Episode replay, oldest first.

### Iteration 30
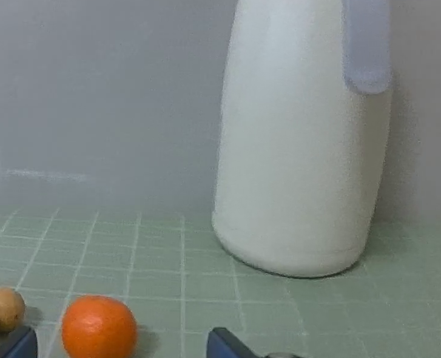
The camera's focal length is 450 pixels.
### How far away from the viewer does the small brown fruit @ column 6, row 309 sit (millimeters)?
216 mm


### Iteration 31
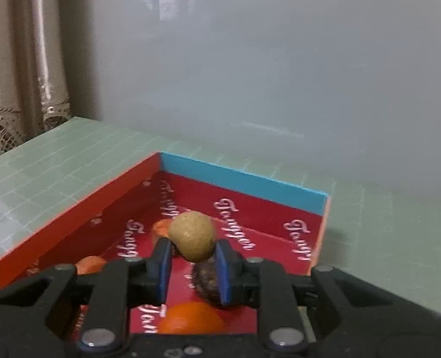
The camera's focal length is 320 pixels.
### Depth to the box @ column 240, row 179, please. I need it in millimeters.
276 mm

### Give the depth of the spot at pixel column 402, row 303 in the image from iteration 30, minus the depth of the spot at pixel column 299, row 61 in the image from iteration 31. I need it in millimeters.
-95 mm

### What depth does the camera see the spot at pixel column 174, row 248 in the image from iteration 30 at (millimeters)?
340 mm

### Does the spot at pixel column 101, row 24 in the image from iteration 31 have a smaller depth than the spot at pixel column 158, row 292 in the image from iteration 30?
No

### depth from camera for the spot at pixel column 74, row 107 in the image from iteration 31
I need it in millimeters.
616 mm

